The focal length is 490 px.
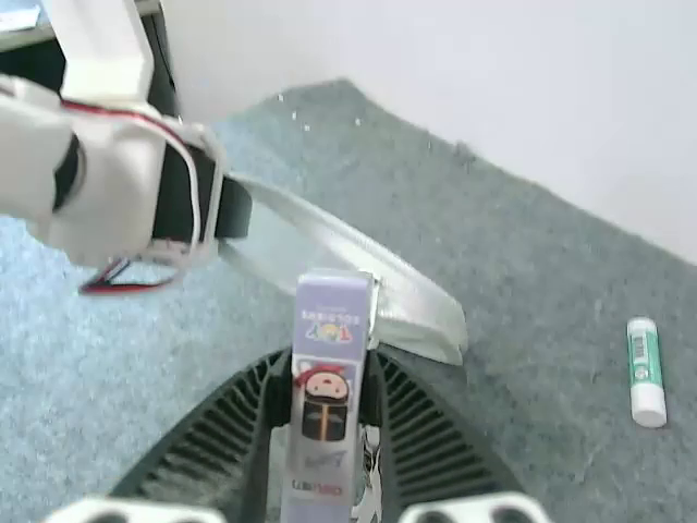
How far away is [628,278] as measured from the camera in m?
0.428

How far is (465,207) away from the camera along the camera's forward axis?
52.5cm

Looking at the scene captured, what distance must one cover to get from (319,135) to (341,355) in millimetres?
552

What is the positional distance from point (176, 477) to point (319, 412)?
47 mm

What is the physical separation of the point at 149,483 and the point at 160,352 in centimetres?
35.2

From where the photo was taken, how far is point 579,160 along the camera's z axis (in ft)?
1.726

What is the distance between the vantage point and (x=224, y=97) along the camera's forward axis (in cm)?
105.2

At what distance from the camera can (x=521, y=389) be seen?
0.343m

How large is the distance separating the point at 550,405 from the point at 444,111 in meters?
0.417

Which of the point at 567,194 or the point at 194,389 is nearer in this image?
the point at 194,389

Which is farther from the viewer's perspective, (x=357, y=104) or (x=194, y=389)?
(x=357, y=104)

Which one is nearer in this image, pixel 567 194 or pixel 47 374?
pixel 47 374

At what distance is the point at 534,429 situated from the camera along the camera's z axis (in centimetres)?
32.3

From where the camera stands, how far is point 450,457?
88 millimetres

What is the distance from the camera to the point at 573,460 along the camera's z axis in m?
0.308

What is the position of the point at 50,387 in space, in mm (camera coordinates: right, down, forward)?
(-237, 96, 378)

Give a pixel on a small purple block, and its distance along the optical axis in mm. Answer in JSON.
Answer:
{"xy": [326, 381], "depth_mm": 121}

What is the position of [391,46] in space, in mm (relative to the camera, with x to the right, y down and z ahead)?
(43, -283, 645)
